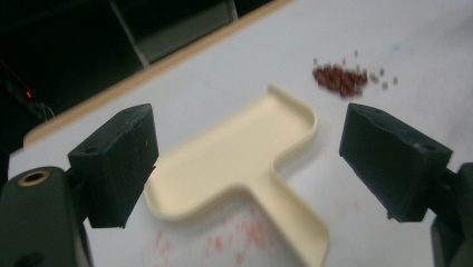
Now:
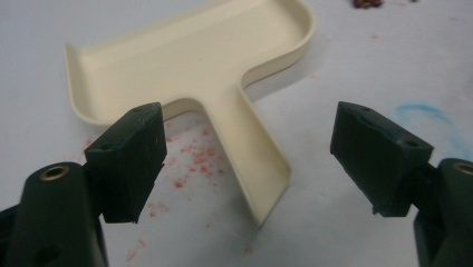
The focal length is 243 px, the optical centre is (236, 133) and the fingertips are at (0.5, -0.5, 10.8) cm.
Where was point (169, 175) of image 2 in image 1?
[231, 251]
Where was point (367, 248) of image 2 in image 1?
out of view
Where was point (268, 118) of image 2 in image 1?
[299, 191]
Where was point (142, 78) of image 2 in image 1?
[195, 176]
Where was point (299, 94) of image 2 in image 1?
[319, 168]
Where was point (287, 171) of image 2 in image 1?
[324, 229]
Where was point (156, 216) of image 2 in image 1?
out of view
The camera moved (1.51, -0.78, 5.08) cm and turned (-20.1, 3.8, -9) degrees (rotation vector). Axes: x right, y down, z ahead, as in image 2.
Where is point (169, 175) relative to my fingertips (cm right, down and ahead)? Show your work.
In image 1: (231, 251)
Lens distortion: small
With the camera's turn undone = (231, 251) rotated by (20.1, -3.8, 9) degrees = (206, 155)
Disparity in x = 206 - 169 = 37 px
Pixels from centre = 206 - 236 = -30 px
Depth = (focal length * move right - pixels from centre * move ahead) / disparity = (243 * 1.51 - (-30) * 5.08) / 37 = (366.93 - (-152.4)) / 37 = 519.33 / 37 = 14.0 cm
Right of the camera = (x - centre x) * depth / focal length = (169 - 236) * 14.0 / 243 = -3.9 cm
Down from the camera = (y - centre y) * depth / focal length = (175 - 133) * 14.0 / 243 = 2.4 cm
From the fingertips = (right, down, depth) - fingertips = (-3.9, 2.4, 14.0) - (0.5, -0.5, 10.8) = (-4.4, 2.9, 3.2) cm
Would closing now pinch that exact spot? no
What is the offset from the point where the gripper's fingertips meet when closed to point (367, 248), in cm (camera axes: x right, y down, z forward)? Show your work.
In image 1: out of view, so can't triangulate
Depth ~ 12.0 cm
Right of the camera = (x - centre x) * depth / focal length = (367 - 236) * 12.0 / 243 = 6.5 cm
Down from the camera = (y - centre y) * depth / focal length = (248 - 133) * 12.0 / 243 = 5.7 cm
From the fingertips = (right, down, depth) - fingertips = (6.5, 5.7, 12.0) - (0.5, -0.5, 10.8) = (6.0, 6.2, 1.2) cm
Would closing now pinch that exact spot? no
